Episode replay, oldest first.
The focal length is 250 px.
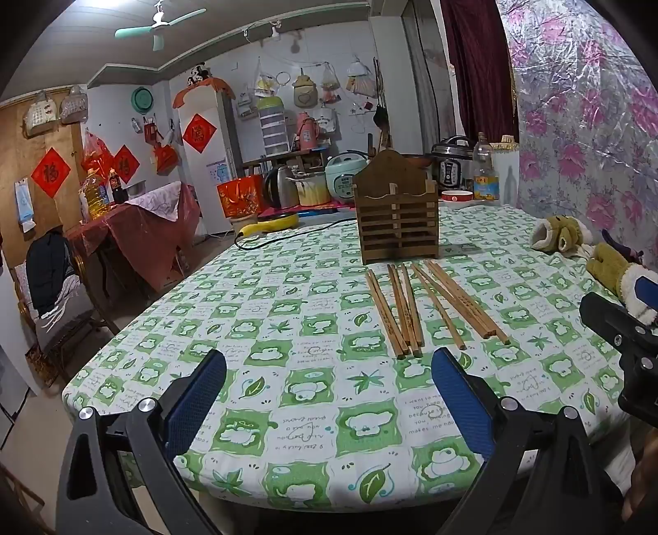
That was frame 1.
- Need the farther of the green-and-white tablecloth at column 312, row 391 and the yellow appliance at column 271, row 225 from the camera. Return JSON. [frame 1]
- {"estimate": "yellow appliance"}
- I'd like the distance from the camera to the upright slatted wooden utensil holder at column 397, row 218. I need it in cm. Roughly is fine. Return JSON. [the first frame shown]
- {"estimate_cm": 41}
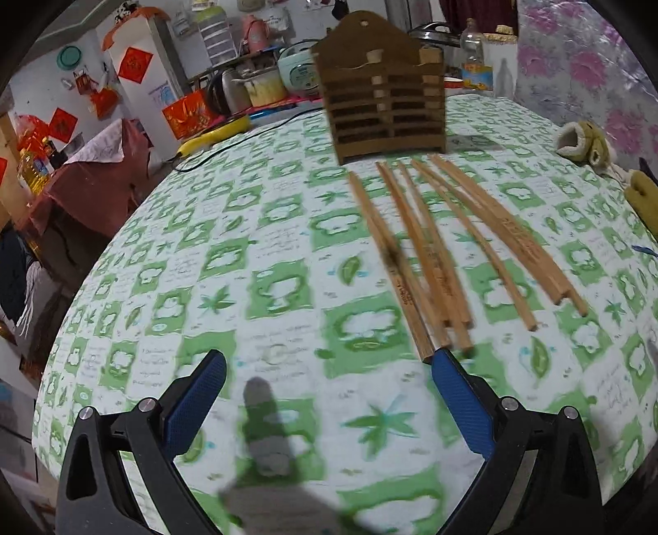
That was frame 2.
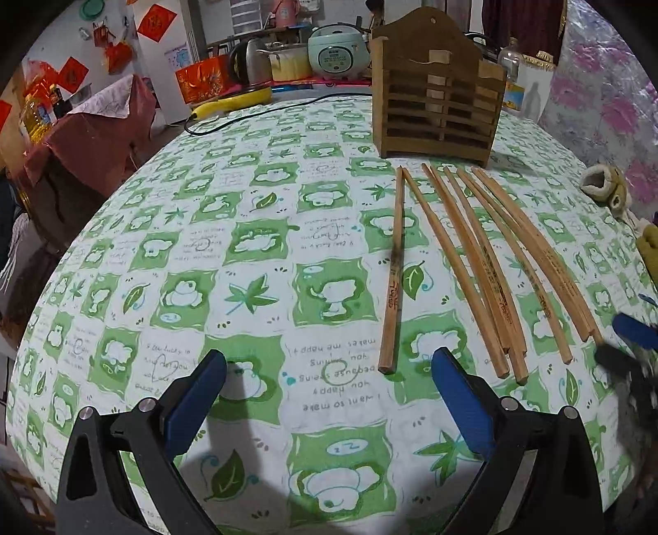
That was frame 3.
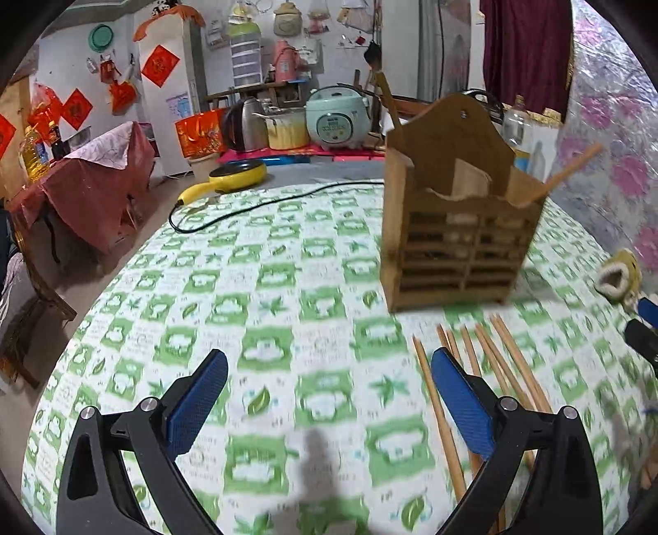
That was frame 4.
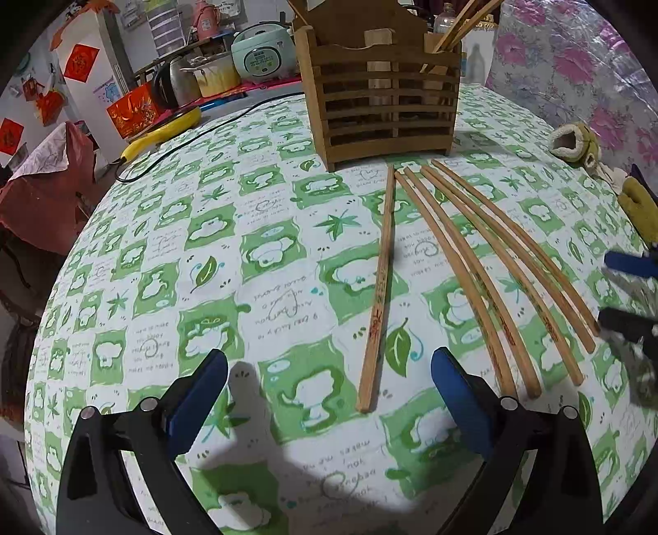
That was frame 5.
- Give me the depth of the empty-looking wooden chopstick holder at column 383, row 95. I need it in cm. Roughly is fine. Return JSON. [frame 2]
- {"estimate_cm": 22}
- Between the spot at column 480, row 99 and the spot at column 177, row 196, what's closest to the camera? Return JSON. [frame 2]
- {"estimate": "spot at column 177, row 196"}
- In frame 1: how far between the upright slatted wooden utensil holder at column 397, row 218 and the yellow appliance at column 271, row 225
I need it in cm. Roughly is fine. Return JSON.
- {"estimate_cm": 53}
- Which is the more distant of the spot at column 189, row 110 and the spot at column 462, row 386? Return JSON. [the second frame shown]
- {"estimate": "spot at column 189, row 110"}
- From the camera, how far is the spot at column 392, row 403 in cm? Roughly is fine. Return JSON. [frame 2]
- {"estimate_cm": 10}
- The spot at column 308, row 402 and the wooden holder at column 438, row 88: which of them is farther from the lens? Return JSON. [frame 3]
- {"estimate": "wooden holder at column 438, row 88"}
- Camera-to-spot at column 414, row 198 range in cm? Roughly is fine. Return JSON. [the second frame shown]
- {"estimate_cm": 20}
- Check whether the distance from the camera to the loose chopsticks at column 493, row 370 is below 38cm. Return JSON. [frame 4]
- {"estimate": true}
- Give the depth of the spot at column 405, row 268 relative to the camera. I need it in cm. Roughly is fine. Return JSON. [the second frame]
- {"estimate_cm": 15}
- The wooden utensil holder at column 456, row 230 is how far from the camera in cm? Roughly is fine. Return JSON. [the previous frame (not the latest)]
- {"estimate_cm": 18}
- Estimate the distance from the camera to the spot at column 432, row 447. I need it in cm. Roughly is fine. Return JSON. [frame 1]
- {"estimate_cm": 13}
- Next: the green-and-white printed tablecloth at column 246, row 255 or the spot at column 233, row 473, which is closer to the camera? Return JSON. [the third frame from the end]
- {"estimate": "spot at column 233, row 473"}
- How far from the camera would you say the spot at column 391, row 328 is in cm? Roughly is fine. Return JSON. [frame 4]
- {"estimate_cm": 22}
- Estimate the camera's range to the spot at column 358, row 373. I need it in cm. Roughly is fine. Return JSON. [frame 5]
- {"estimate_cm": 11}
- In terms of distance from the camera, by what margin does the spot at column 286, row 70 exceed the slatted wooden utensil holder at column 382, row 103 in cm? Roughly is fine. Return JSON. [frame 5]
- {"estimate_cm": 43}
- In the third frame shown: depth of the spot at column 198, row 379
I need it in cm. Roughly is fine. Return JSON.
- {"estimate_cm": 8}
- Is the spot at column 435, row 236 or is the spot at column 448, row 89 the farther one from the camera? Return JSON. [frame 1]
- {"estimate": "spot at column 448, row 89"}
